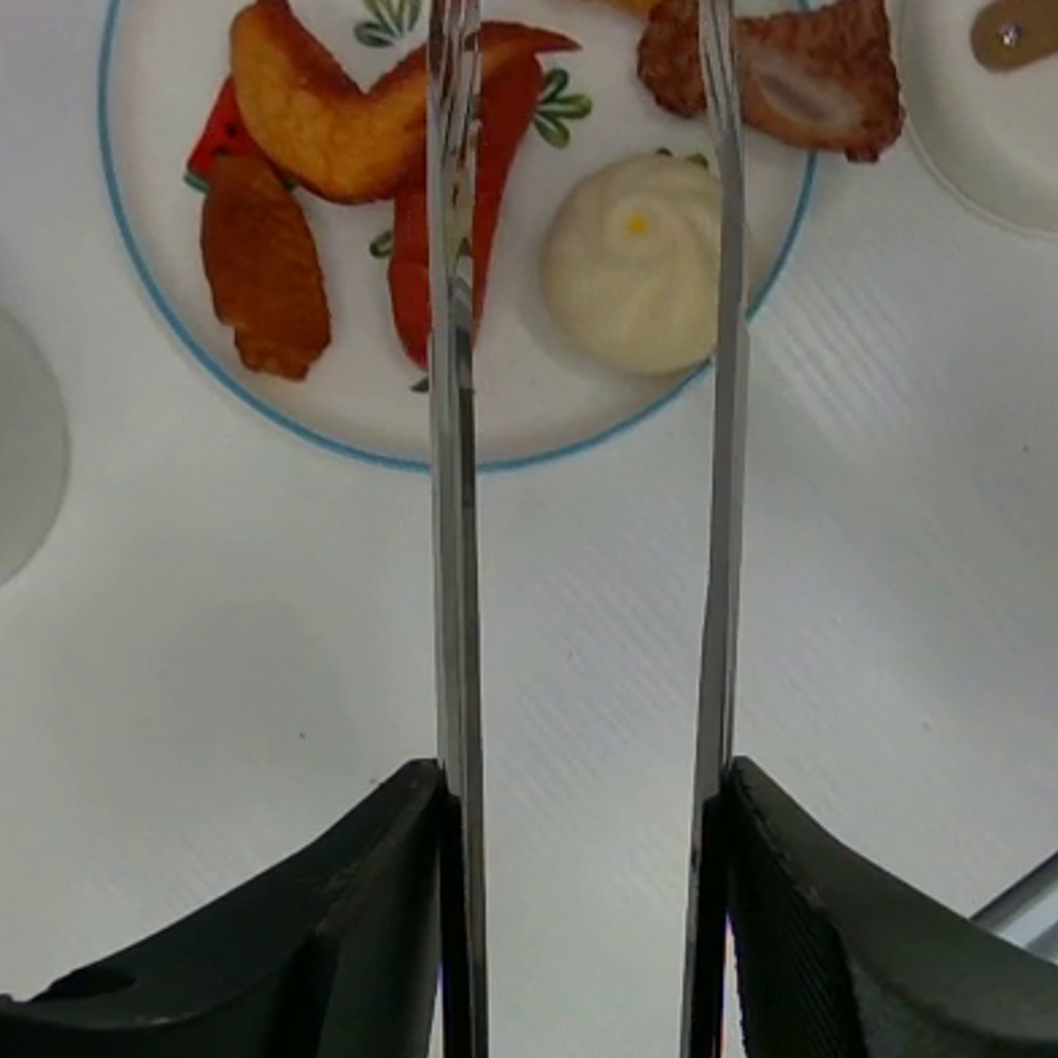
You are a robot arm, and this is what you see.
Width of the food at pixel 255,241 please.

roughly 3.1 centimetres

